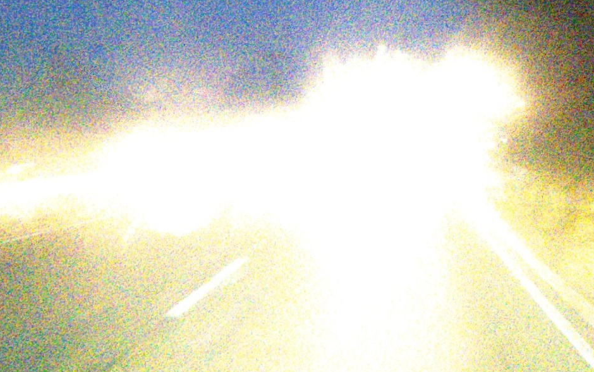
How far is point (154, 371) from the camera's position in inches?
274

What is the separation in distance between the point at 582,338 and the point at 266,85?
45.6m

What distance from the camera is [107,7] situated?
25.1 meters

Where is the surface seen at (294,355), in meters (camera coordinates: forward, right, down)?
(7.36, -0.01, 1.15)

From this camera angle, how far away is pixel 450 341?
311 inches

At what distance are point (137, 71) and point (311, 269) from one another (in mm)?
14158

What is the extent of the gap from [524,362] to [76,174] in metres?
19.5

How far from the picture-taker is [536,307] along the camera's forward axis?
9.63 metres

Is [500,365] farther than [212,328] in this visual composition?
No

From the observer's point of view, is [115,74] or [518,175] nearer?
[115,74]

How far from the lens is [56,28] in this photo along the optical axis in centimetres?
2505

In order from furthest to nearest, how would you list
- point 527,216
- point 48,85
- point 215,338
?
1. point 48,85
2. point 527,216
3. point 215,338

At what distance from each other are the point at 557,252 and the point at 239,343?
241 inches

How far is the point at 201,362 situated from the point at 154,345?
2.14 feet

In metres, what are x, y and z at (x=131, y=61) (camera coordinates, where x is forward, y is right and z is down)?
(25.30, -4.00, -2.90)

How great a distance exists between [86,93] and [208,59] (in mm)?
3006

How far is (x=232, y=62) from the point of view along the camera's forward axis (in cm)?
2556

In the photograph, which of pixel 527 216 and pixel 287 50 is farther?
pixel 287 50

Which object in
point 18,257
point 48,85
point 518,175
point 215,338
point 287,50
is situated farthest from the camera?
point 287,50

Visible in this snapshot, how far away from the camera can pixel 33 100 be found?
82.0ft

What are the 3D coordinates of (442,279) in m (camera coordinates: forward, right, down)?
(11.36, 1.62, 1.00)

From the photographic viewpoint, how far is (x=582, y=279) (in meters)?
10.3

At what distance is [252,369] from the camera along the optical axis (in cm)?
687
